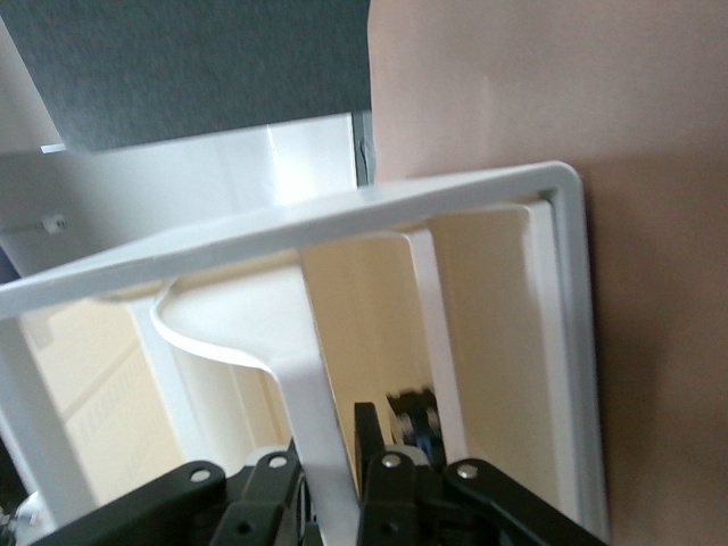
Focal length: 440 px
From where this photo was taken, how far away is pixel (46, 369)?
8.3 inches

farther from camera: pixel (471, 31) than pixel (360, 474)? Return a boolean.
true

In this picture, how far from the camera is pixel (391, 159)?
23.2 inches

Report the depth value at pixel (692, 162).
6.7 inches

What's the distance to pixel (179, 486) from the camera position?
4.2 inches

